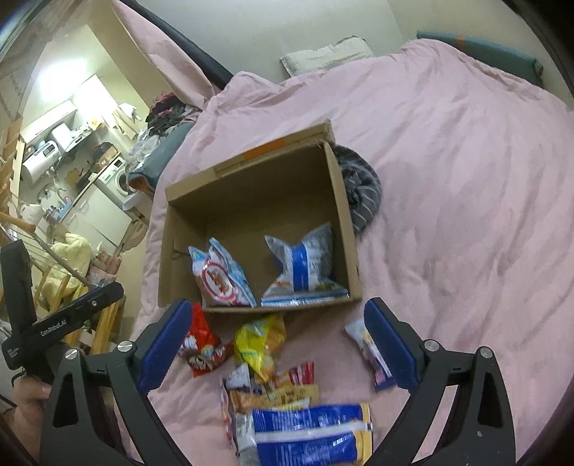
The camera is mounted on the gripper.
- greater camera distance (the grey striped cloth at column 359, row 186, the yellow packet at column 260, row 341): the grey striped cloth
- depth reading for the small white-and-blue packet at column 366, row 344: 20.4 cm
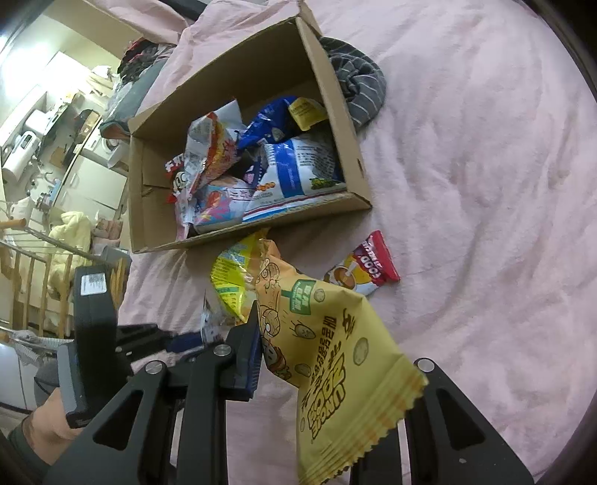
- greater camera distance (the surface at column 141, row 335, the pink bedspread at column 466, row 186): the surface at column 141, row 335
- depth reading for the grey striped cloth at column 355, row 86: 21.3 cm
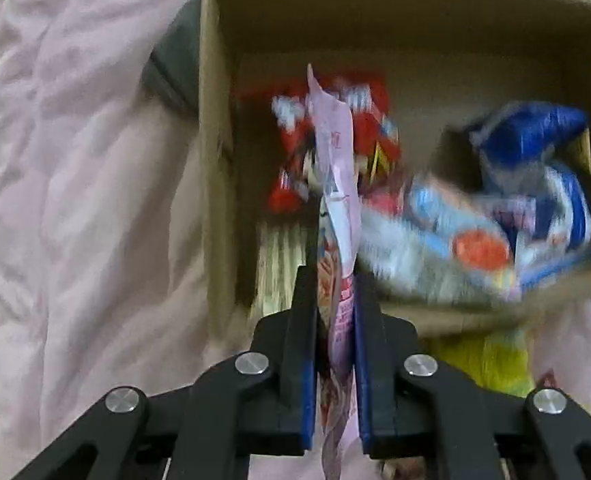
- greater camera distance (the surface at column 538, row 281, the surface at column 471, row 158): the surface at column 471, row 158
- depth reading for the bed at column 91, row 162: 29.8 cm
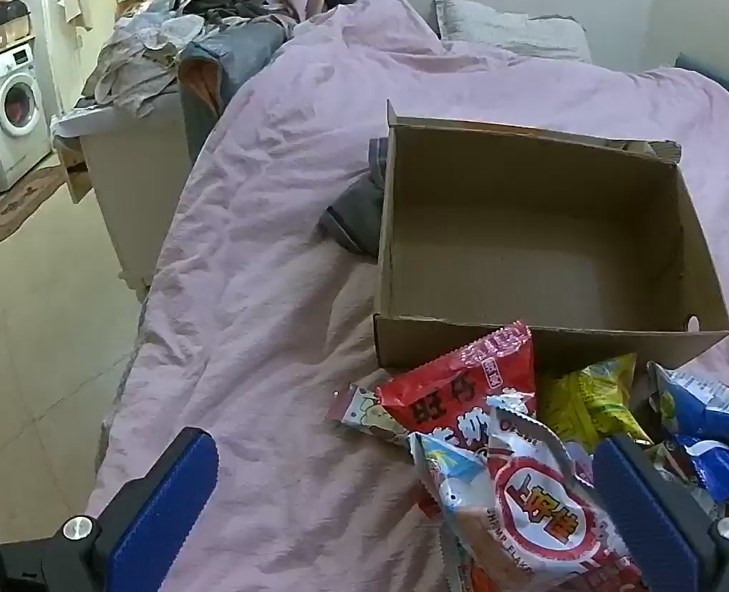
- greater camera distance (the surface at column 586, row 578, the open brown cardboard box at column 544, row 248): the open brown cardboard box at column 544, row 248
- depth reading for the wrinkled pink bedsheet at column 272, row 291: 40.4 cm
